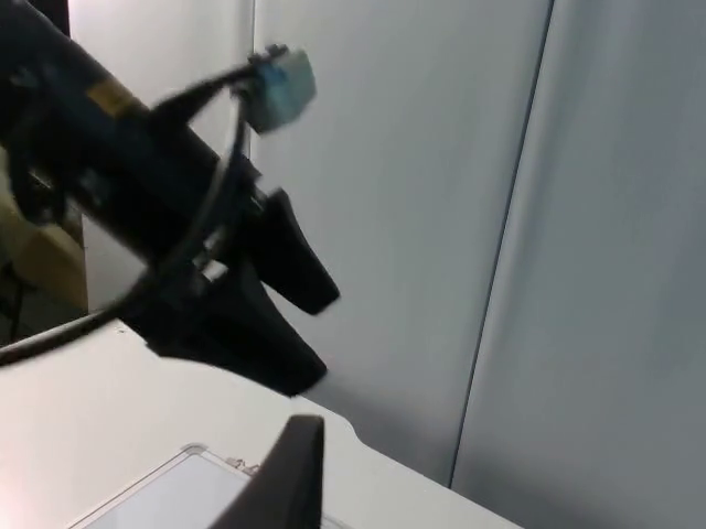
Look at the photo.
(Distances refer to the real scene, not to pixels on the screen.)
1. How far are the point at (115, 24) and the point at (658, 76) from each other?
About 78.7 cm apart.
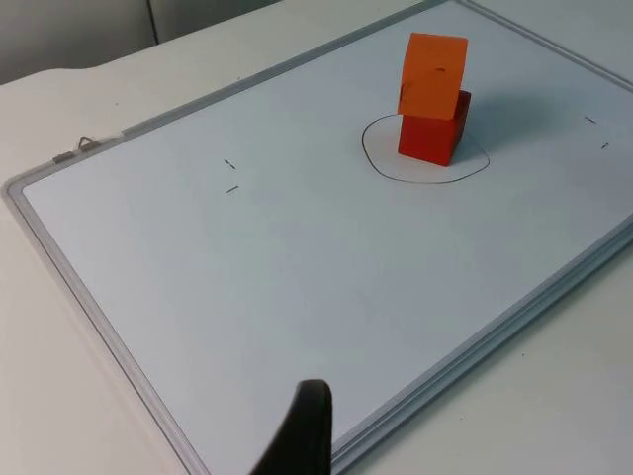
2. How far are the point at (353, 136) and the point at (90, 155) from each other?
About 25.7 cm apart.
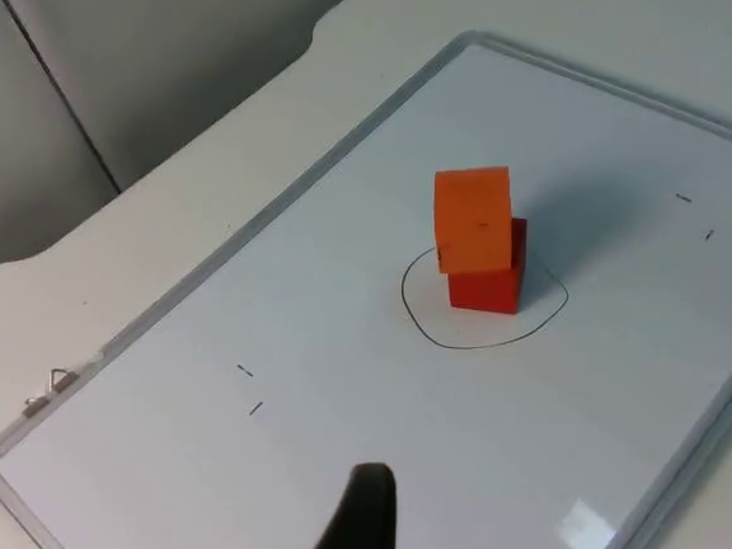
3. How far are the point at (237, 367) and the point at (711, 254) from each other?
About 35.9 cm apart.
